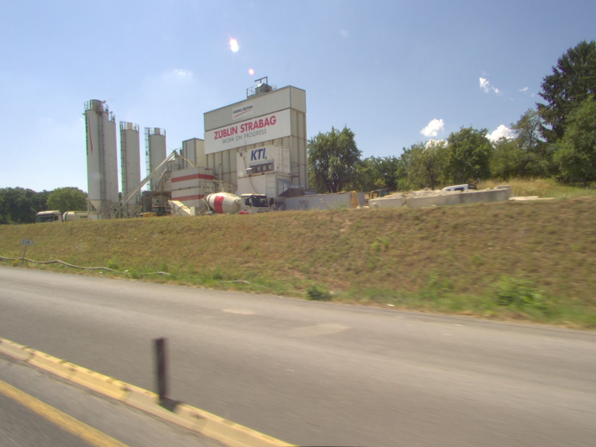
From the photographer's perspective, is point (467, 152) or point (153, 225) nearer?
point (153, 225)

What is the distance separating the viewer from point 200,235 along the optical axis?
18.6 metres

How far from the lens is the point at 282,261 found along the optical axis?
1399cm

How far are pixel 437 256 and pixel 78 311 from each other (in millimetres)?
9504

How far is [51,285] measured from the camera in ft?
37.0

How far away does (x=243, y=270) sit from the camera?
14.1 metres

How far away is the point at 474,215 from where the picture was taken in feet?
40.3

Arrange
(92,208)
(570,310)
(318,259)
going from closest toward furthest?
(570,310), (318,259), (92,208)

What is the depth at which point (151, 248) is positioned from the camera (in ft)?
64.4

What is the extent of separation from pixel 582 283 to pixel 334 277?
6819 mm

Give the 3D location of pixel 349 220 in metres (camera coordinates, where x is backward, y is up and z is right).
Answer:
(-14.98, 0.11, 2.16)

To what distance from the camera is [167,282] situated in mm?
12871

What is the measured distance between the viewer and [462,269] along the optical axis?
34.0ft

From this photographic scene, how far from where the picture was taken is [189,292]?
9.72m

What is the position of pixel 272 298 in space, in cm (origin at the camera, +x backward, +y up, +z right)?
(-887, -174, -61)

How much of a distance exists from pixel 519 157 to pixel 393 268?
4677 cm

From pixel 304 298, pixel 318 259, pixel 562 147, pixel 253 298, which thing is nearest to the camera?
pixel 253 298

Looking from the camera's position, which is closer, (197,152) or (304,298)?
(304,298)

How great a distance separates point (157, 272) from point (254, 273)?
15.2ft

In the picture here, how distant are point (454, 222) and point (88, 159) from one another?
54752 mm

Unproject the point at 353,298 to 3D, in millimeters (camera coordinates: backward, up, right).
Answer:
(-9468, -1876, 1466)

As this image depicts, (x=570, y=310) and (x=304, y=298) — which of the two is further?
(x=304, y=298)

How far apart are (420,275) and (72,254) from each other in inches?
814
